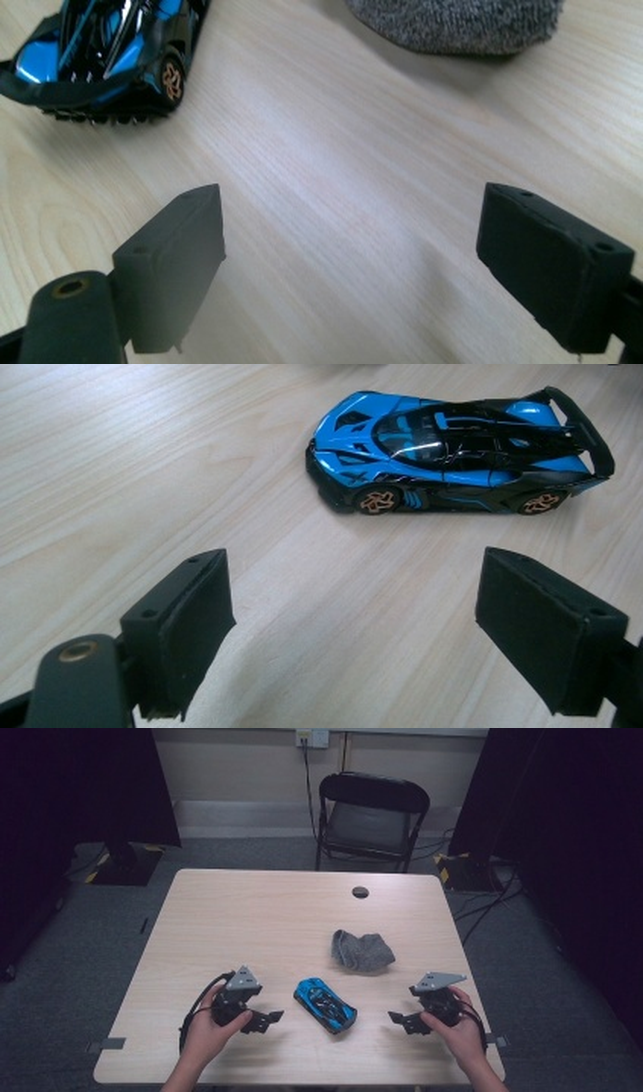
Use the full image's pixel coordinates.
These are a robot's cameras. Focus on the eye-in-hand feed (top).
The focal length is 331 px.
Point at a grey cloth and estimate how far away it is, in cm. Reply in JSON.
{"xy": [463, 23], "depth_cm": 14.8}
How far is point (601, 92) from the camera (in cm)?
15.7
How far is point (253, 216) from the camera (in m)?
0.136
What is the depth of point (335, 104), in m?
0.159
